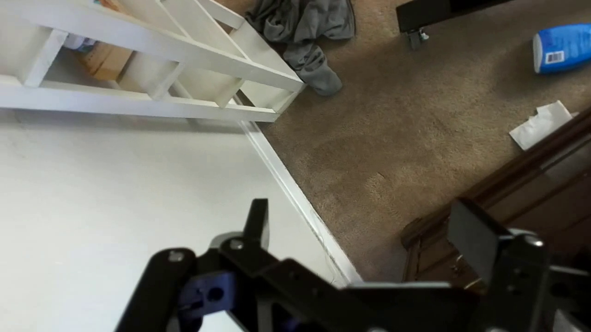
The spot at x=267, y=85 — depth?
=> 1153 mm or so.
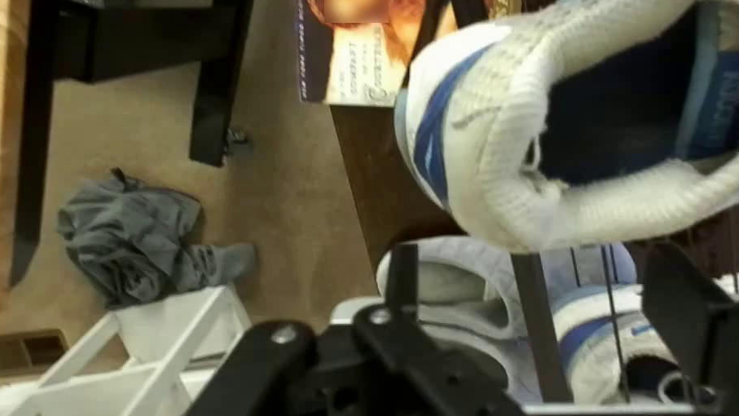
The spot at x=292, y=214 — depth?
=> 1510 mm or so.
